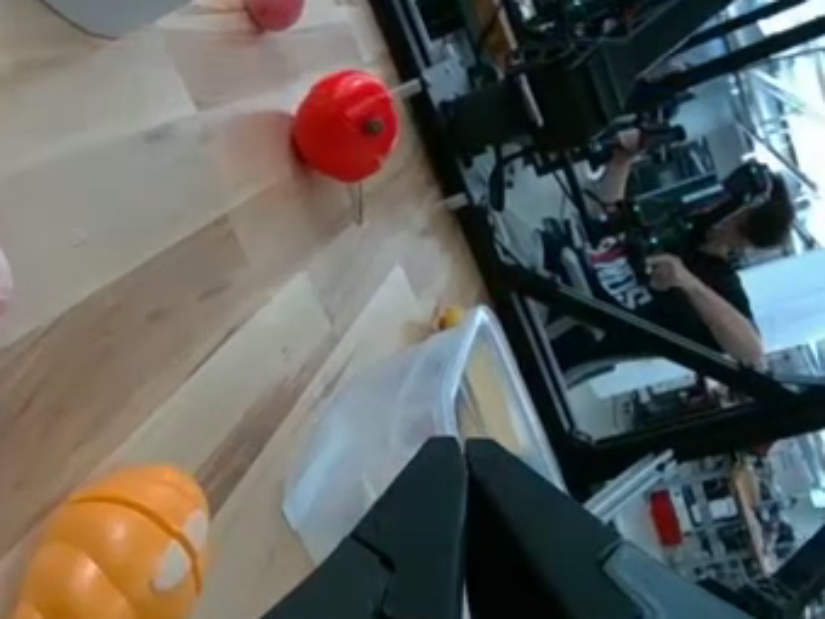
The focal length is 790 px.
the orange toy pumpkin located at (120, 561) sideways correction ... left: 8 centimetres
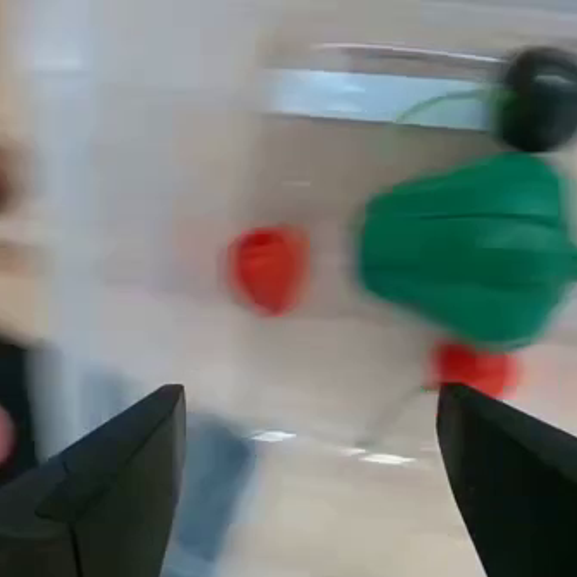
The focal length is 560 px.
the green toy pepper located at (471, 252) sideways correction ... right: 4 centimetres
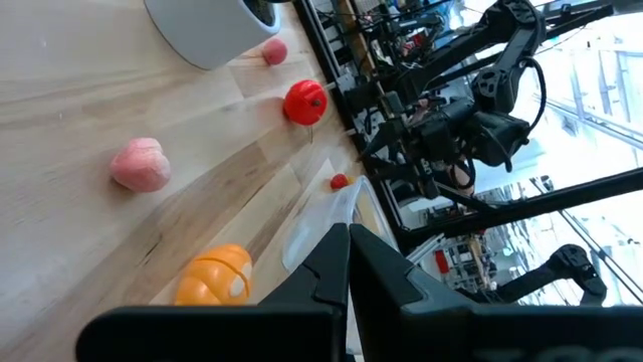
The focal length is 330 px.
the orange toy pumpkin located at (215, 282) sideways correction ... left: 8 centimetres
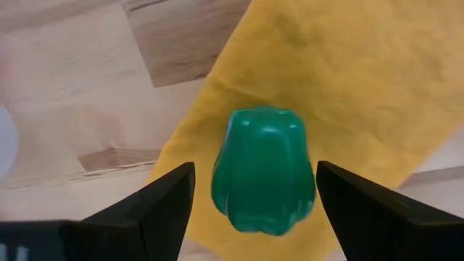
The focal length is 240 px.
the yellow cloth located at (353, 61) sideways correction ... right: 4 centimetres
